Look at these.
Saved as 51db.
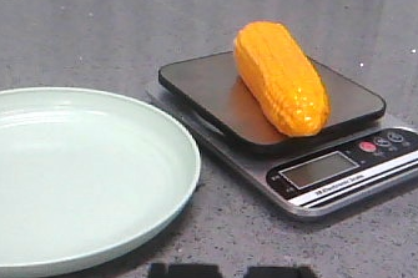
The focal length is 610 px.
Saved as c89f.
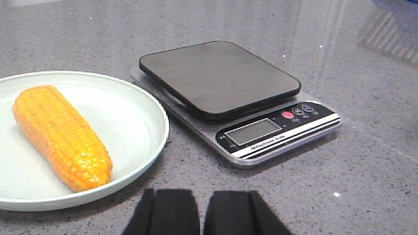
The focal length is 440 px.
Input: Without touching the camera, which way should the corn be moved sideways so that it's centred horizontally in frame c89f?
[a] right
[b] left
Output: a
